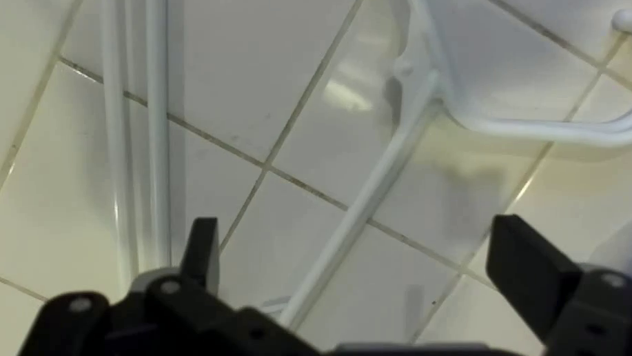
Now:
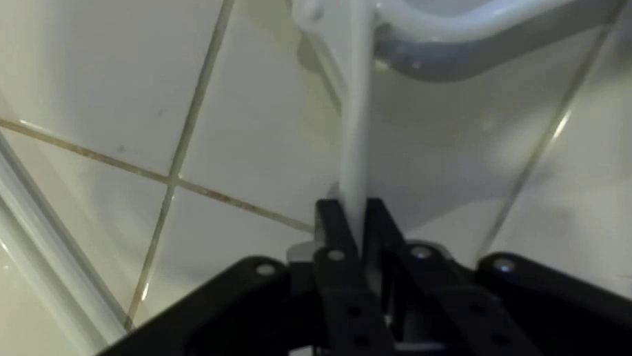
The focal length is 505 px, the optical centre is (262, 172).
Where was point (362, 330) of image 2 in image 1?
on the gripper
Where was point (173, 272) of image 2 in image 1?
[250, 236]
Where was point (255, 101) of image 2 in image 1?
[338, 117]
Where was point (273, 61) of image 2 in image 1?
[357, 91]
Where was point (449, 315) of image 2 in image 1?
on the gripper
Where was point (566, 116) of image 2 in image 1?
[548, 159]
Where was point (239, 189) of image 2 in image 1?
[314, 179]
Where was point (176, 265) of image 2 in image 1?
[254, 231]
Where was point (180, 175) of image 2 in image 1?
[273, 163]
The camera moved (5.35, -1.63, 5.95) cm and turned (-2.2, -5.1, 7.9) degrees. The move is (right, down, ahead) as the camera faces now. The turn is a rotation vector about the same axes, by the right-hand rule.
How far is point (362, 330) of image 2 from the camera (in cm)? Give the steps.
Match in image 1: it moves with the camera, so can't triangulate
Depth ≈ 9.2 cm
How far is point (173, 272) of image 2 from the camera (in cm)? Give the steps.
Match in image 1: (250, 236)
Lens distortion: small
Without the rotation = (250, 236) rotated by (2.2, 5.1, -7.9) degrees = (302, 215)
Disparity in x = 302 - 173 = 129 px
Pixels from centre = 302 - 262 = 40 px
Depth = (focal length * move right - pixels from centre * move ahead) / disparity = (505 * 5.35 - 40 * 5.95) / 129 = (2701.75 - 238) / 129 = 2463.75 / 129 = 19.1 cm
